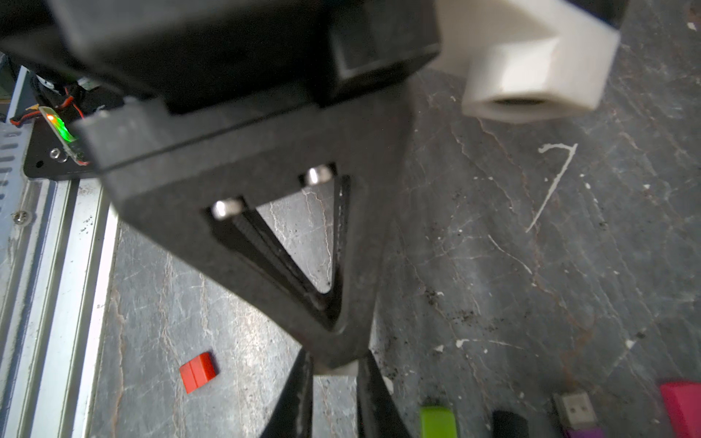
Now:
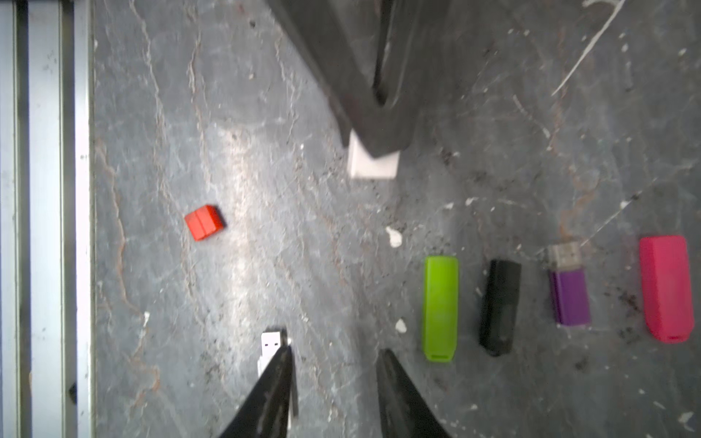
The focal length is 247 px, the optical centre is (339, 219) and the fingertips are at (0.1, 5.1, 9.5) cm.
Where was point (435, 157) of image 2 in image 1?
[419, 297]
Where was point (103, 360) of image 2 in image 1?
out of view
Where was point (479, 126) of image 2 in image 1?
[459, 265]
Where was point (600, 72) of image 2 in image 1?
[569, 209]
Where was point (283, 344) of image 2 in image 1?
out of view
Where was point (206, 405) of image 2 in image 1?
out of view
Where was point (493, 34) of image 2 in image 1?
[460, 181]
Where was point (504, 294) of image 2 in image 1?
out of view
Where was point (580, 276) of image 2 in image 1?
[600, 434]
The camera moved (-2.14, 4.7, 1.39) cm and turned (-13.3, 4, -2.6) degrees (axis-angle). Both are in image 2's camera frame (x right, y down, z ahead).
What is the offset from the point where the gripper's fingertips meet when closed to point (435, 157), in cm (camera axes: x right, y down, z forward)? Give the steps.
In image 1: (419, 297)
Lens distortion: small, but non-square pixels can throw off triangulation
Depth by eye ~ 15.4 cm
Right of the camera ~ 6.0 cm
Down from the camera ~ -3.6 cm
From the fingertips = (right, down, depth) - fingertips = (6.0, -3.6, 15.4) - (0.1, 5.1, 9.5) = (5.9, -8.7, 5.9) cm
Is that point where the fingertips would close? no
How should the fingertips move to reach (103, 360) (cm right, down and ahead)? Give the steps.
In image 1: out of view, so can't triangulate
Depth by eye ~ 15.8 cm
Right of the camera ~ -15.1 cm
Down from the camera ~ 8.4 cm
From the fingertips = (right, down, depth) - fingertips = (-15.1, 8.4, 15.8) - (0.1, 5.1, 9.5) = (-15.2, 3.3, 6.3) cm
Is that point where the fingertips would close? no
